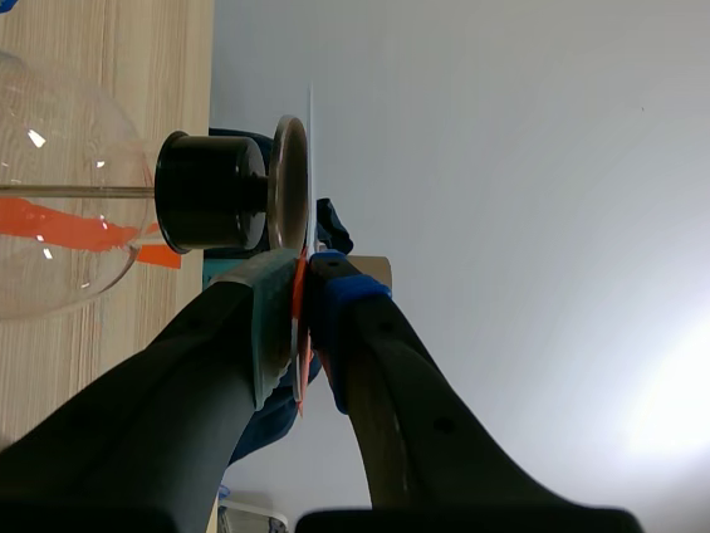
What's the depth to the spot at (646, 519)?
It's 192 centimeters away.
The metal plate @ (290, 182) from the spot at (630, 285), distance?
Approximately 127 centimeters.
Which one is farther, camera-wise: the metal plate @ (290, 182) or the spot at (630, 285)?
The spot at (630, 285) is further.
distance camera the black stopper @ (209, 190)
14 centimeters.
From where this photo was taken, how far away is the spot at (542, 390)?
The depth is 146 centimeters.
How far does the black stopper @ (209, 190) sit from the spot at (38, 170)?
Looks like 17 centimeters.
Less than 60 centimeters from the camera: is that where the spot at (637, 127) is?
no
Along the viewing direction, how far away is the spot at (425, 308)?
About 129 centimeters from the camera.
